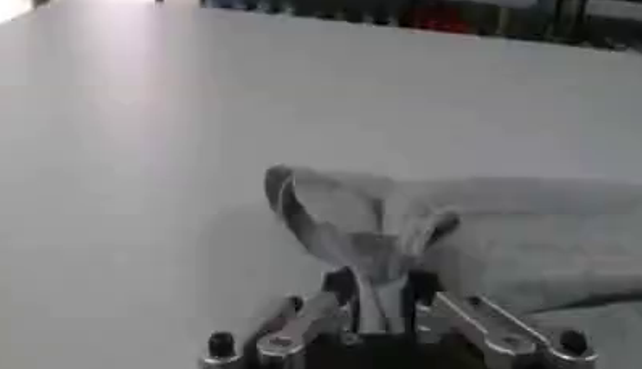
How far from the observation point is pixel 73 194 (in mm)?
271

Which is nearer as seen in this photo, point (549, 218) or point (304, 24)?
point (549, 218)

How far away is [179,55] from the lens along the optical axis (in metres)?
0.458

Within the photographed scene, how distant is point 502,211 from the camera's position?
281mm

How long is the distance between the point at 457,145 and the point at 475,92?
112mm

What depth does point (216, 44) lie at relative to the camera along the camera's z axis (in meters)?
0.493

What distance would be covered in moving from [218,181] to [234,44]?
244 millimetres

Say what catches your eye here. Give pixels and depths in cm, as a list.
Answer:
- shirt [636, 240]: 26.7 cm

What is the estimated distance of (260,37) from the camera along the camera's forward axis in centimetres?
52.4

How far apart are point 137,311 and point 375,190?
0.130 metres

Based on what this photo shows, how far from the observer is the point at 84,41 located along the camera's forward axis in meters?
0.468

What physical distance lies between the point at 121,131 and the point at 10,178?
7.1 cm

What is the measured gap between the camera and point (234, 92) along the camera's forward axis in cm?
40.0

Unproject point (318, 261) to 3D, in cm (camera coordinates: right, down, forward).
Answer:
(-0.1, 3.4, 24.0)

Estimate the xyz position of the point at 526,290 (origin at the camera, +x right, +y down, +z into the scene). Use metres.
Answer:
(0.086, 0.045, 0.221)

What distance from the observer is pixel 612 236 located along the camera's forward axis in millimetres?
269

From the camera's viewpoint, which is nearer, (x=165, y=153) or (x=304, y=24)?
(x=165, y=153)

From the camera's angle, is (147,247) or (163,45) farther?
(163,45)
